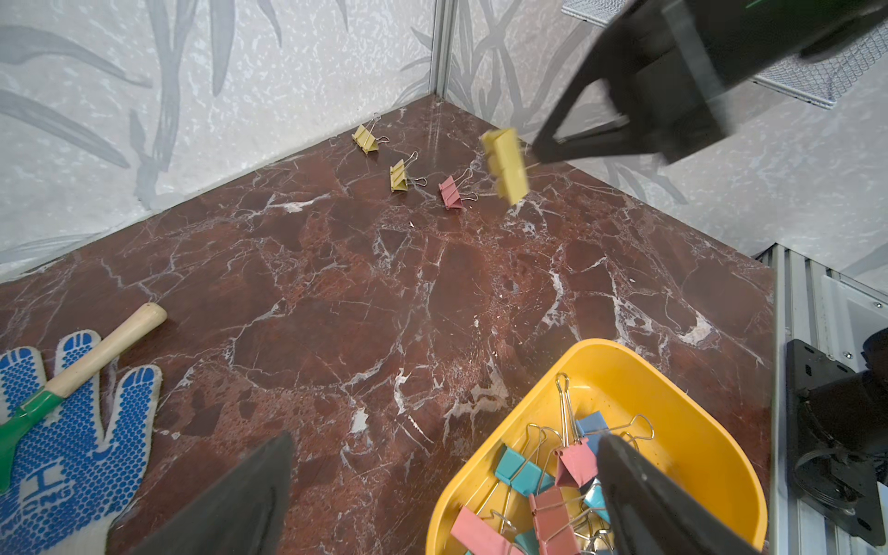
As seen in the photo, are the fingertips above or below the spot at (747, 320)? Below
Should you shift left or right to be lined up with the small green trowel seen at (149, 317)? Left
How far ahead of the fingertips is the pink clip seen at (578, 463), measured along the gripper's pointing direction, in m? About 0.099 meters
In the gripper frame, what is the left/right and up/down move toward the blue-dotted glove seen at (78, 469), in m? 0.271 meters to the left and 0.138 meters down
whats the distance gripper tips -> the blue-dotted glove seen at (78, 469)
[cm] About 31.5 centimeters
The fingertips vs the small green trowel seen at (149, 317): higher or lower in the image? Lower
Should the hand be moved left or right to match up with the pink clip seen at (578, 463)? Right
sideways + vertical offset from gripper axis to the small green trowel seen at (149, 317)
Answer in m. 0.277 meters to the left and 0.079 meters down
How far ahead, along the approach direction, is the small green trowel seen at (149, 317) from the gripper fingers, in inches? About 7.3 inches
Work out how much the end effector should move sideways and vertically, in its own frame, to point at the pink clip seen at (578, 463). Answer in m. 0.111 meters to the right and 0.154 meters down
